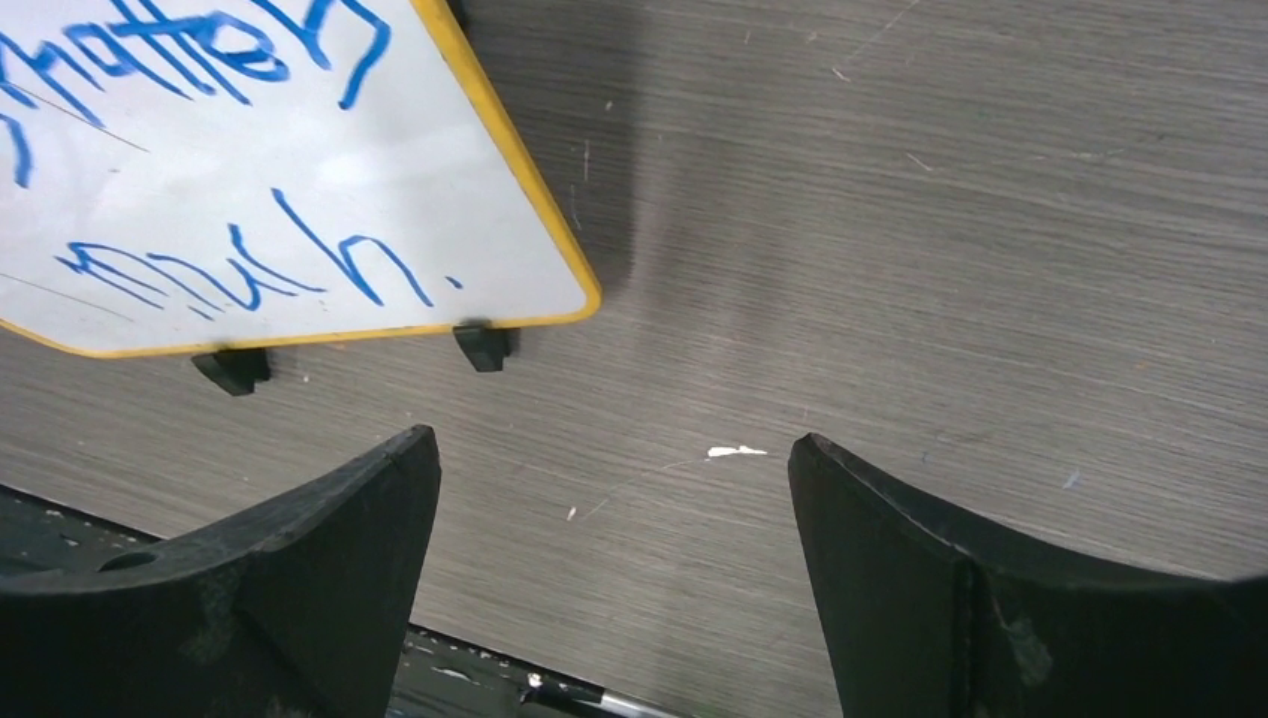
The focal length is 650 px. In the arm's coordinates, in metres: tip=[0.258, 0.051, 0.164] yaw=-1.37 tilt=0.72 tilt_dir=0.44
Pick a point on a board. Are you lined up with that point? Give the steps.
Board: at (275, 190)
Spot straight below the gripper: (685, 347)
Offset right in the image: about -0.123 m
Offset up in the image: about 0.063 m
Image right, in the arm's axes = (cos(yaw), sin(yaw)) = (cos(-1.37), sin(-1.37)) = (0.199, -0.980)
Image up, in the arm's axes = (-sin(yaw), cos(yaw)) = (0.980, 0.199)
Move = offset right * image right + offset up * image up = -0.123 * (0.199, -0.980) + 0.063 * (0.980, 0.199) = (0.037, 0.133) m
Goal = tip + move = (0.258, 0.051) + (0.037, 0.133) = (0.295, 0.184) m
Distance to move = sqrt(0.037^2 + 0.133^2) = 0.138 m
Lined up (within 0.02 m)? 0.138 >= 0.02, so no
